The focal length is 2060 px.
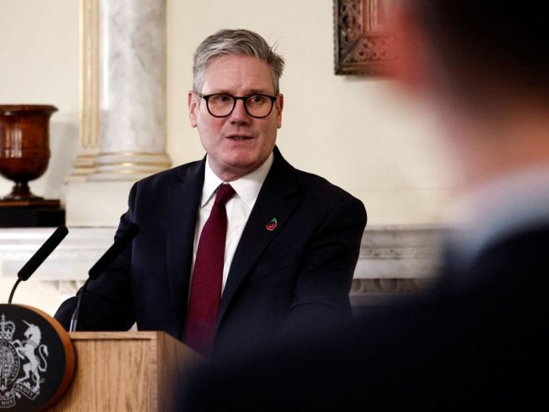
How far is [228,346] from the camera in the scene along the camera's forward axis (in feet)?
17.3

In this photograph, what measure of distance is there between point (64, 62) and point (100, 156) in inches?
26.3

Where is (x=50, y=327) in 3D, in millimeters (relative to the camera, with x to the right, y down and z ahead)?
(-356, 193, 3276)

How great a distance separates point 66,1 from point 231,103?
19.3ft

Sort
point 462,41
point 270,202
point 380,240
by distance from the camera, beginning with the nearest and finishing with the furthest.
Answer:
1. point 462,41
2. point 270,202
3. point 380,240

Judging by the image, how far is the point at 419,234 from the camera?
63.0 inches

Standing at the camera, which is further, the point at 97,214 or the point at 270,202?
the point at 97,214

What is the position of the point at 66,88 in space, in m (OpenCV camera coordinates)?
(-1.16, -0.65, 11.48)

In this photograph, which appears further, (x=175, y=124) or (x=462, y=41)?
(x=175, y=124)

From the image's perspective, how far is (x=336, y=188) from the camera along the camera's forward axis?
576cm

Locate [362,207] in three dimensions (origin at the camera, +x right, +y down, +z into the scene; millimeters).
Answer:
(243, 4, 5713)

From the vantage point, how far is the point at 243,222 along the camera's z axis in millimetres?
5723

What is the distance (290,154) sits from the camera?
36.2 ft

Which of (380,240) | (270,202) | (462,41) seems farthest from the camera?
(380,240)

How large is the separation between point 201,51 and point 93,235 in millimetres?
4790

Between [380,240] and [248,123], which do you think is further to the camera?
[380,240]

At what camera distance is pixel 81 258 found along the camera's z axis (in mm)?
10632

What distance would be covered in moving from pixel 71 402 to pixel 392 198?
7.22 m

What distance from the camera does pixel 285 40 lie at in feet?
36.2

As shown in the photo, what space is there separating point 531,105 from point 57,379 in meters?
2.17

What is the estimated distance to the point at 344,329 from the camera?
4.56 feet

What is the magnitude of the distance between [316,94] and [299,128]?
0.20 metres

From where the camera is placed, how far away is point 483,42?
1197 mm
